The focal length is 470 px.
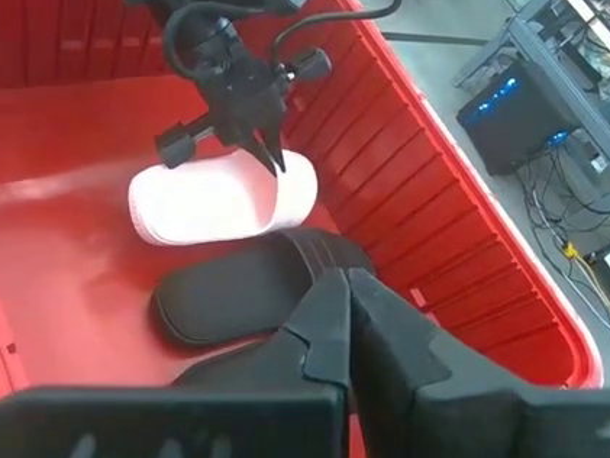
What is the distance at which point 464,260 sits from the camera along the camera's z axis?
19.35 inches

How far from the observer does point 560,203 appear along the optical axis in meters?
3.013

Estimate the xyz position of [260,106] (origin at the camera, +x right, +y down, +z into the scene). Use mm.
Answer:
(-39, -107, 408)

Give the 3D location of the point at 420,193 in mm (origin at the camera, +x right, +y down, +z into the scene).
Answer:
(126, -39, 515)

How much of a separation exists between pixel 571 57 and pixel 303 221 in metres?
2.994

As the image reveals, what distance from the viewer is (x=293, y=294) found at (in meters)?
0.511

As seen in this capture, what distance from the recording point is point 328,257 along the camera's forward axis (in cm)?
52.6

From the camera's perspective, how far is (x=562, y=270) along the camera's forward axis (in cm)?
269.0

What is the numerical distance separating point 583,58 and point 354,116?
295.9 centimetres

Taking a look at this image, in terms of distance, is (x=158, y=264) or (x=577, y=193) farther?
(x=577, y=193)

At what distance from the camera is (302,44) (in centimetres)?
58.5

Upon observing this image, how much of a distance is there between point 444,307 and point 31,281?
41.9cm

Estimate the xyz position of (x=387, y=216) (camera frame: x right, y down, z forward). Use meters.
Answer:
(0.098, -0.015, 0.560)

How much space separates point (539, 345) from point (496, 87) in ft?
9.113

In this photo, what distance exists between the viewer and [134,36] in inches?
20.90

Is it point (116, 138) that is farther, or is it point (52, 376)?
point (116, 138)

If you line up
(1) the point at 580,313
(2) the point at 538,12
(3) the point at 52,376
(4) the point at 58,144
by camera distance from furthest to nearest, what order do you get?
(2) the point at 538,12
(1) the point at 580,313
(4) the point at 58,144
(3) the point at 52,376

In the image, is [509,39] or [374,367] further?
[509,39]

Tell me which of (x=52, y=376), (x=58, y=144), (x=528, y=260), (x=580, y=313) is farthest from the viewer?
(x=580, y=313)

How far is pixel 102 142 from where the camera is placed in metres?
0.526

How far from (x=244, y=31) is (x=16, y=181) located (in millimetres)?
331

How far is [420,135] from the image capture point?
1.627 feet

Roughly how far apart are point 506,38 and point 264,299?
3.143 metres
